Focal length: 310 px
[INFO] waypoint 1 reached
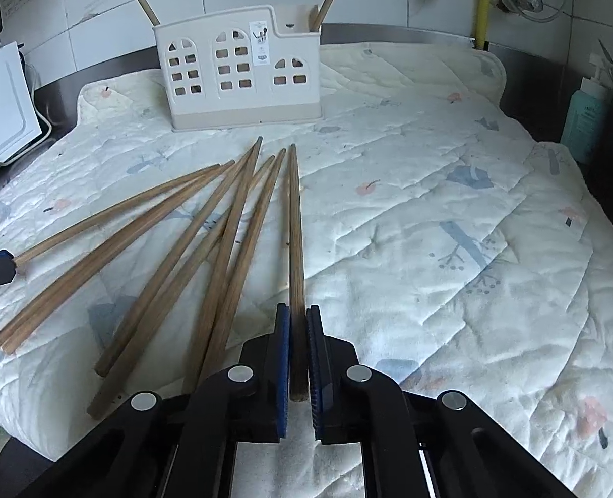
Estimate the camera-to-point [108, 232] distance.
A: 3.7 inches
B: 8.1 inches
B: 8.1 inches
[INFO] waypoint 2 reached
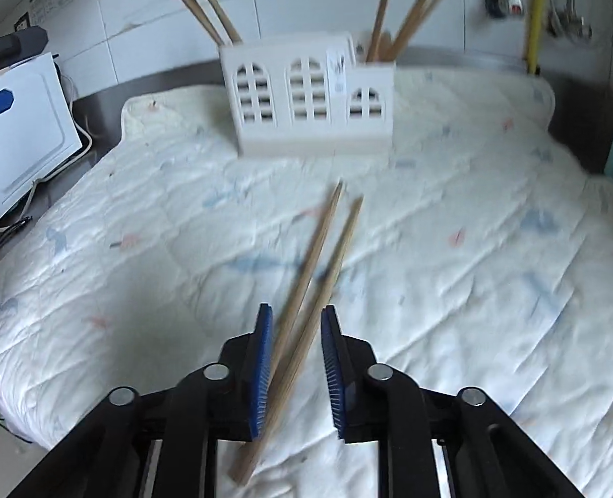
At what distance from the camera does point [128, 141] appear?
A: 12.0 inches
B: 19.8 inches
B: 19.8 inches
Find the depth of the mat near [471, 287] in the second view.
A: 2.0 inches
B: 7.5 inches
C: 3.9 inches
B: 7.5 inches
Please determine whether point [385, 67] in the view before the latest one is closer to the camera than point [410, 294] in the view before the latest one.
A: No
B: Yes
A: No
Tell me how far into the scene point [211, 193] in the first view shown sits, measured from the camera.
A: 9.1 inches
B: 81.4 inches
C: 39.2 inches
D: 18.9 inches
A: 9.1 inches
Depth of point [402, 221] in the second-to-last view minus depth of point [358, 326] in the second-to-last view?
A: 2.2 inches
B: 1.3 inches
A: 2.2 inches
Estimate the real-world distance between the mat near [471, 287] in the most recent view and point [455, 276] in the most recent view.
0.5 inches
